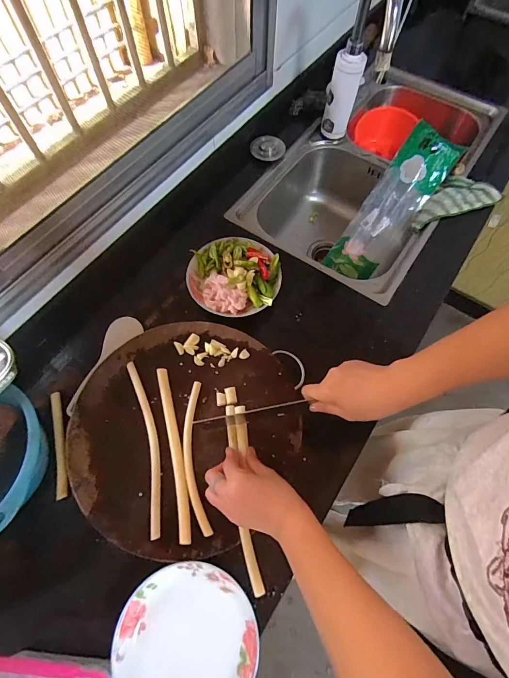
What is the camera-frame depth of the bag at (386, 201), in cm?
83.1
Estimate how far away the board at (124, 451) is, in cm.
54.1
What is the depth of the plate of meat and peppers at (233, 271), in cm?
65.6
